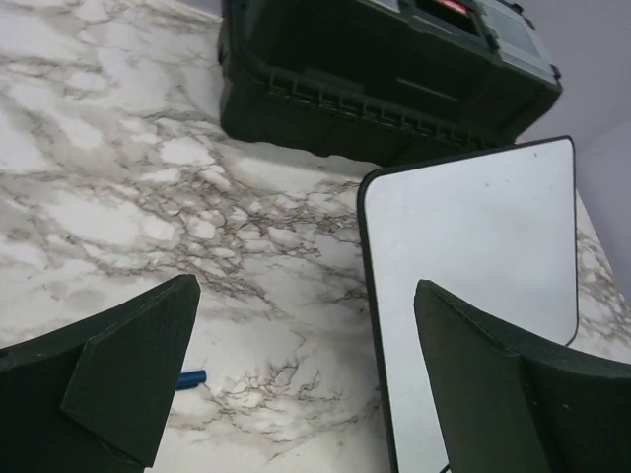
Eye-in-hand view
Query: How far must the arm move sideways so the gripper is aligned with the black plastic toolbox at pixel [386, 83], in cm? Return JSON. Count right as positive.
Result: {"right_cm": 8.1}
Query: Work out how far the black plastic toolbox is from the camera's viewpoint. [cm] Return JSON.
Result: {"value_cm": 41.6}
